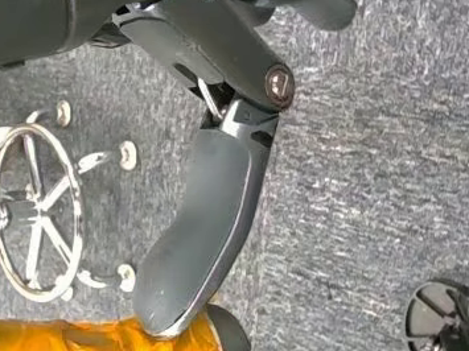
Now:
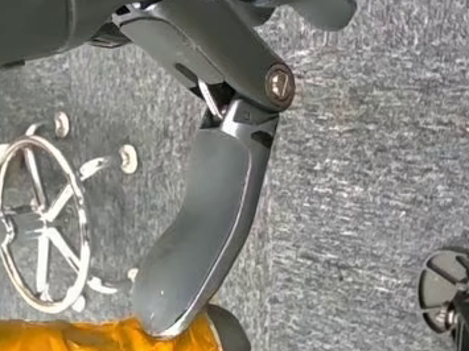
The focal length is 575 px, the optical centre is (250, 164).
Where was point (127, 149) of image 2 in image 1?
[127, 146]
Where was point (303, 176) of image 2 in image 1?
[301, 192]
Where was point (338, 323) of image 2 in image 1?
[323, 341]
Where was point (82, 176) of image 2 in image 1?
[80, 169]
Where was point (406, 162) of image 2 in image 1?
[405, 191]
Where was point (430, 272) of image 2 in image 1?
[418, 302]
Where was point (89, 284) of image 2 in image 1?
[79, 276]
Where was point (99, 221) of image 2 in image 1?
[94, 213]
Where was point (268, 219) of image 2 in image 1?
[263, 231]
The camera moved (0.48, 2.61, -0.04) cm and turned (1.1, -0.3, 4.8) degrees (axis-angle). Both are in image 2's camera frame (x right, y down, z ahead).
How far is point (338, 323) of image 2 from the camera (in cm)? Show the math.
Same point in image 1: (323, 341)
Lens distortion: small
With the camera's turn undone = (323, 341) rotated by (-1.1, 0.3, -4.8) degrees = (342, 346)
Disparity in y = 346 - 323 = 23 px
Pixels from centre = 346 - 164 = 182 px
Depth = (focal length * move down - pixels from centre * move ahead) / disparity = (575 * 2.61 - 182 * (-0.04)) / 23 = (1500.75 - (-7.28)) / 23 = 1508.03 / 23 = 65.6 cm
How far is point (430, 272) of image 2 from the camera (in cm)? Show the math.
Same point in image 1: (418, 302)
Lens distortion: small
With the camera's turn undone = (418, 302) rotated by (-1.1, 0.3, -4.8) degrees = (434, 299)
Disparity in y = 299 - 272 = 27 px
Pixels from centre = 299 - 164 = 135 px
Depth = (focal length * move down - pixels from centre * move ahead) / disparity = (575 * 2.61 - 135 * (-0.04)) / 27 = (1500.75 - (-5.4)) / 27 = 1506.15 / 27 = 55.8 cm
